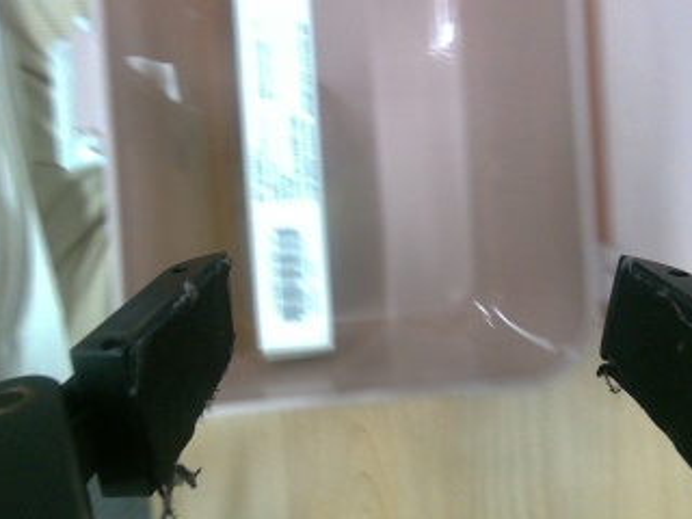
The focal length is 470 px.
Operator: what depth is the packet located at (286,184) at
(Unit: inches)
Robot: ~7.3 in
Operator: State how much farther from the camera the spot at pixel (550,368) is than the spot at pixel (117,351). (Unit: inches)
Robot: ~8.6 in
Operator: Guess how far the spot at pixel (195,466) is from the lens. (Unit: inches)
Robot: ~11.2 in
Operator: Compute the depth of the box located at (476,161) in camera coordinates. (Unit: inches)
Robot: ~10.9 in
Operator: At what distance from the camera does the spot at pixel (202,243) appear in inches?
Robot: ~9.7 in
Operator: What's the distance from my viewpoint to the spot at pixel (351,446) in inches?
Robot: ~11.1 in
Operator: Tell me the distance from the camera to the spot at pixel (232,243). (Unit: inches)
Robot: ~10.7 in
